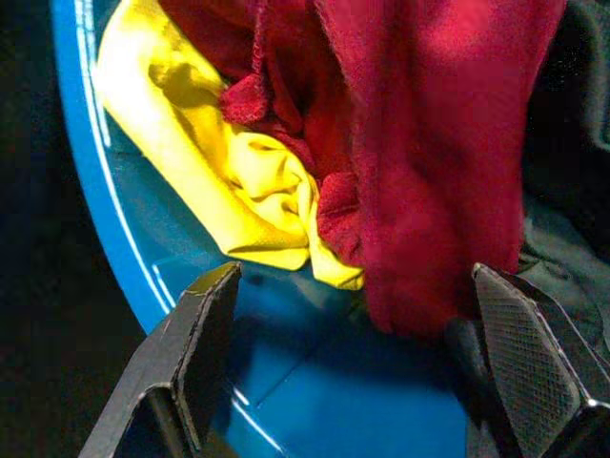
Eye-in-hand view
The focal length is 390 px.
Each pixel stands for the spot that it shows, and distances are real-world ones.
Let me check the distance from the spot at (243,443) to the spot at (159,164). 8.8 cm
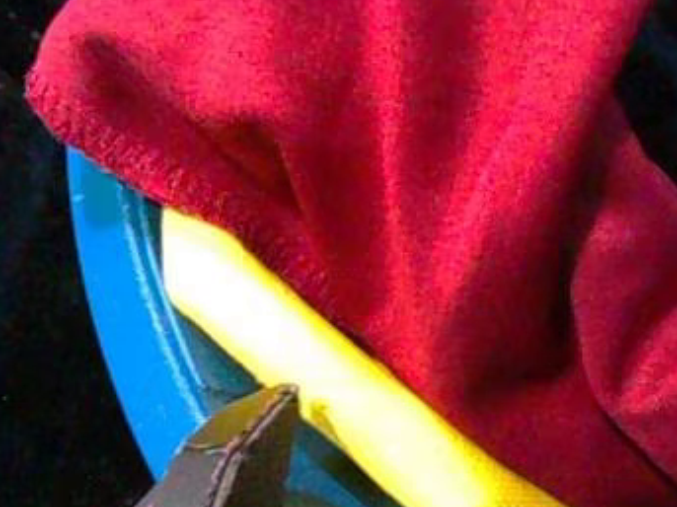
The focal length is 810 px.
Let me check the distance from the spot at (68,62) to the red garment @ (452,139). 5.4 cm
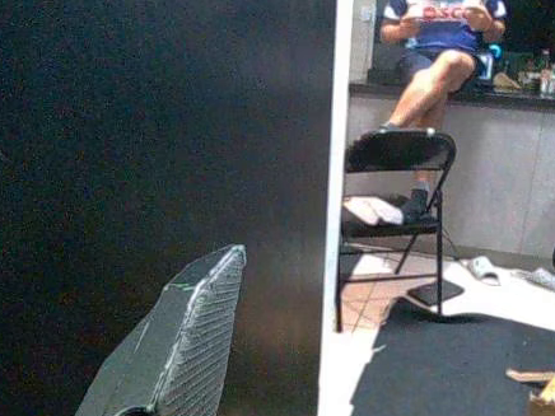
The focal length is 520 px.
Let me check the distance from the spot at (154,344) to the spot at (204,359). 1.1 cm
